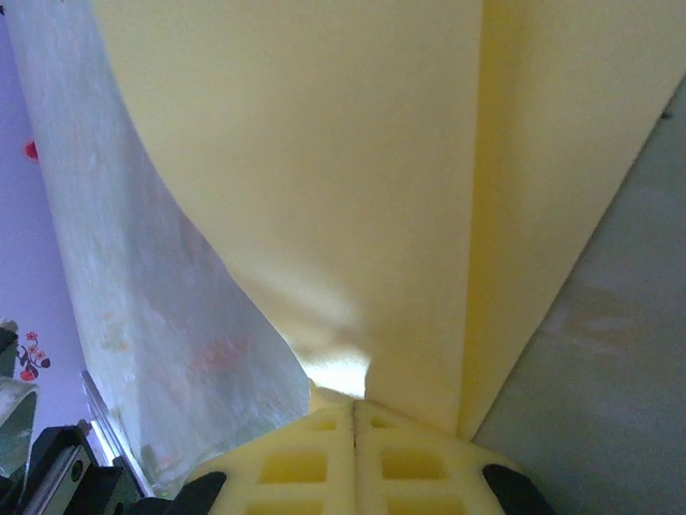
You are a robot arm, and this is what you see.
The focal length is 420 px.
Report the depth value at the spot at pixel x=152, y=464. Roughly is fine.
About 323 millimetres.
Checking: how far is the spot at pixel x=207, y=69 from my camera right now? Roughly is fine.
About 114 millimetres.
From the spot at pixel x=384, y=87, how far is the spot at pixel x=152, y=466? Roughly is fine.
About 358 millimetres.
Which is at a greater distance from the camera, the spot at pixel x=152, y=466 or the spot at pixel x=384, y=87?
The spot at pixel x=152, y=466.
